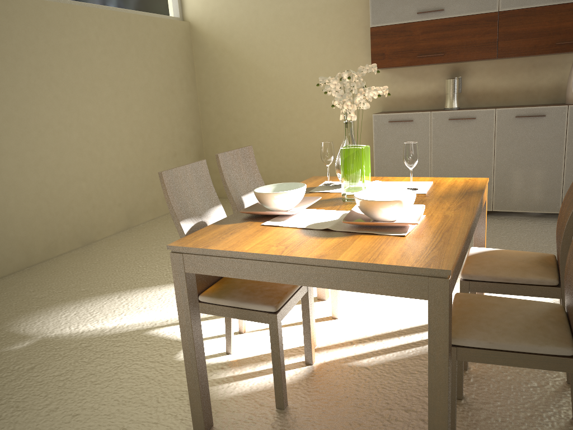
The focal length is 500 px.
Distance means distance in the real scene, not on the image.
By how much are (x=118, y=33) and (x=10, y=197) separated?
2.05m

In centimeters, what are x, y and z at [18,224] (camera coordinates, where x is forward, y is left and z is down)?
(413, 223, 8)

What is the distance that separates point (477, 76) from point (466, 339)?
3.88 m

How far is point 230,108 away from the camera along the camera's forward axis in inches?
241

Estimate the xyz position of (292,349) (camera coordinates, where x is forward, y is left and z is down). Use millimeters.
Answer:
(2586, -34, 701)

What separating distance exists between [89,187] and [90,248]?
23.2 inches

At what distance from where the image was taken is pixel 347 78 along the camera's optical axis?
6.74 ft

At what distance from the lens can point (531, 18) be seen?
426cm

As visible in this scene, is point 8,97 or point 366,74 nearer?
point 8,97

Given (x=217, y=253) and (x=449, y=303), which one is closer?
(x=449, y=303)

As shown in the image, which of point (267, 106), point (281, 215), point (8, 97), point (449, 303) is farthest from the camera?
point (267, 106)

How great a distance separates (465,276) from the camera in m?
2.19

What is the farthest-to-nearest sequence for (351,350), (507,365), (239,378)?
(351,350) → (239,378) → (507,365)

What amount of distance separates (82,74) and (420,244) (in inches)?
161

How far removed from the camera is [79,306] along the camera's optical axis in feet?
11.0

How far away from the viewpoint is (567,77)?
179 inches

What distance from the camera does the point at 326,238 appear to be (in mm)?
1759

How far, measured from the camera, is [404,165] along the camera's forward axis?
198 inches

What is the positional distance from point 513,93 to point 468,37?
737 mm

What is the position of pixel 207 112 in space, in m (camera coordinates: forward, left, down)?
(6.29, 1.00, -1.30)

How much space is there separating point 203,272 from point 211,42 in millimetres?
4853

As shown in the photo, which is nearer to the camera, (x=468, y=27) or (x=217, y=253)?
(x=217, y=253)

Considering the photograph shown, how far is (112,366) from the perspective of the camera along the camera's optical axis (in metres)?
2.55
